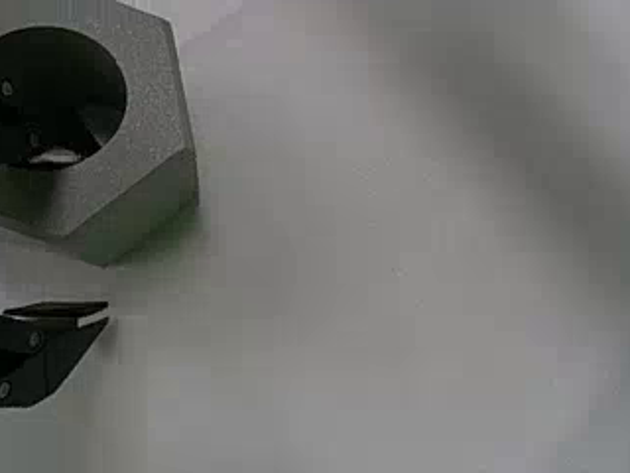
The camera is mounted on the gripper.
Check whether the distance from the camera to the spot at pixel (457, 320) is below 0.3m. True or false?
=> True
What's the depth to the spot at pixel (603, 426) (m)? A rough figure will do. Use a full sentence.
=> Seen from the camera, the spot at pixel (603, 426) lies at a depth of 0.21m.
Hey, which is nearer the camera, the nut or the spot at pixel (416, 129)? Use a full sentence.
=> From the camera's viewpoint, the closer of the nut and the spot at pixel (416, 129) is the nut.
